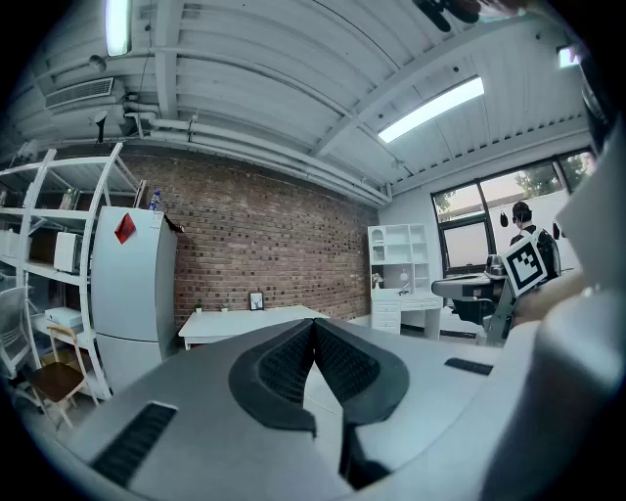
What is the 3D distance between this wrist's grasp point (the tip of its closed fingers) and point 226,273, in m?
1.59

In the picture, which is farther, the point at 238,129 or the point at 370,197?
the point at 370,197

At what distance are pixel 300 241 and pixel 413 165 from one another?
2.45m

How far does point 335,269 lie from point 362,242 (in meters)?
0.87

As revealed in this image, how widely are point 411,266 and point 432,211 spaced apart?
3.800 ft

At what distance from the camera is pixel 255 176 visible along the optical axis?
1.71 meters

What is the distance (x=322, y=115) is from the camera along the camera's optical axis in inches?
54.24

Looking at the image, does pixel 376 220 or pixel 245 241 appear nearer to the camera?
pixel 245 241

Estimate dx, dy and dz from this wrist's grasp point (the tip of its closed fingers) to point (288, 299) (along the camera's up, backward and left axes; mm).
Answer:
(-561, -1642, 301)

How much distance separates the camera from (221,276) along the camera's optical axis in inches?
54.21

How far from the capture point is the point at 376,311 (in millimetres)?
1904

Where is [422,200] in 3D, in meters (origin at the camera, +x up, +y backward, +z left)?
(0.977, -2.414, -2.148)

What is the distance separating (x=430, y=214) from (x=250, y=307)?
128.42 inches

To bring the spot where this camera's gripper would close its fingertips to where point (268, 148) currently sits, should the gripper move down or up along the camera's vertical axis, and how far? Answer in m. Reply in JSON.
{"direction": "up", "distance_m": 1.181}

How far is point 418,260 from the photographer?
7.050 ft

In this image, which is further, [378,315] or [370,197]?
[370,197]

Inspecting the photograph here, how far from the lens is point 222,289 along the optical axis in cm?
136.6

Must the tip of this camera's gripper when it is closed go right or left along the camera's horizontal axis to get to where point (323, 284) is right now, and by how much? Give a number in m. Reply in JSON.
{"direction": "right", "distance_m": 0.154}

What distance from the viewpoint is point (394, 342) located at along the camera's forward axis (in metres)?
0.07

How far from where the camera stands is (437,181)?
2.15 m

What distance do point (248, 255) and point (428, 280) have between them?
8.836 ft

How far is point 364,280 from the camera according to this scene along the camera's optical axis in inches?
102.21

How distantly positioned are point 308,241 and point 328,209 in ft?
2.20

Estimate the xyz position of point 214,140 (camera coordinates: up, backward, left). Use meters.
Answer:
(1.176, -1.195, 1.039)

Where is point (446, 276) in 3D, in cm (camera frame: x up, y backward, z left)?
(-48.8, -215.3, -248.5)

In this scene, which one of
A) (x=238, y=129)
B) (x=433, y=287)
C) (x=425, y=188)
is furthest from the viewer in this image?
(x=425, y=188)

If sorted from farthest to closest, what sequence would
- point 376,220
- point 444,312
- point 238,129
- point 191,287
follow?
point 376,220 → point 444,312 → point 238,129 → point 191,287
